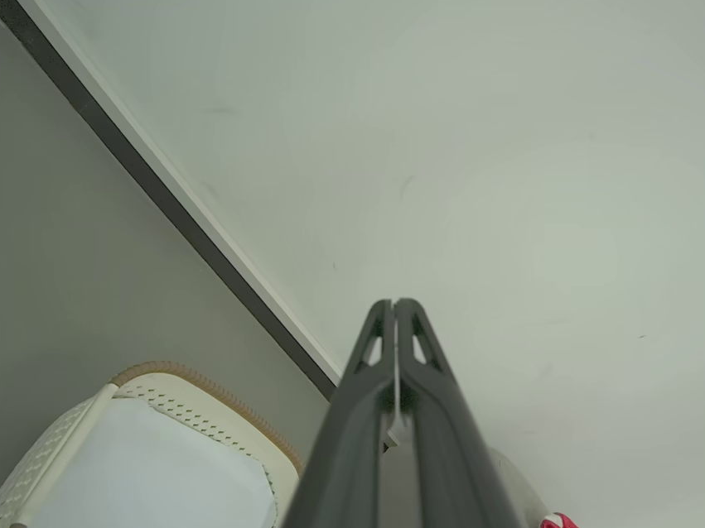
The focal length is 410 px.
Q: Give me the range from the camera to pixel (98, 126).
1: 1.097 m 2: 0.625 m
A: 2
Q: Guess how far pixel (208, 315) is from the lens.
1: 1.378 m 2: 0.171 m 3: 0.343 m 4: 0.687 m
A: 4
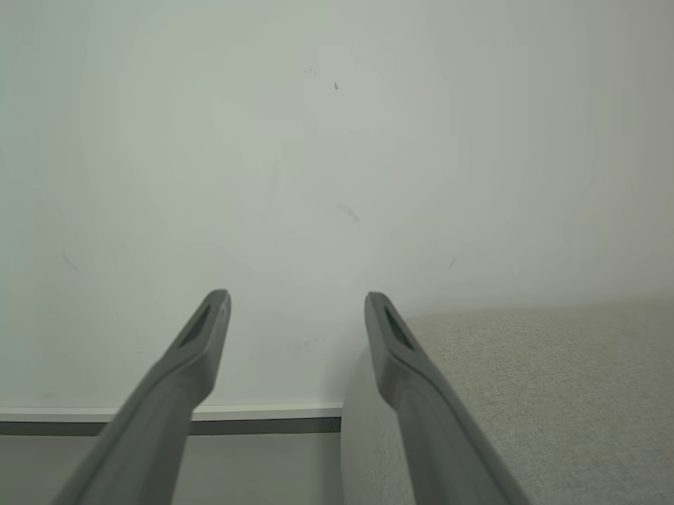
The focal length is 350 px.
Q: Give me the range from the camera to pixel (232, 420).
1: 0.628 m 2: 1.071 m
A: 1
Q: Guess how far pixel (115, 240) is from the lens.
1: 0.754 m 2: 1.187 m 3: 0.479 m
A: 3
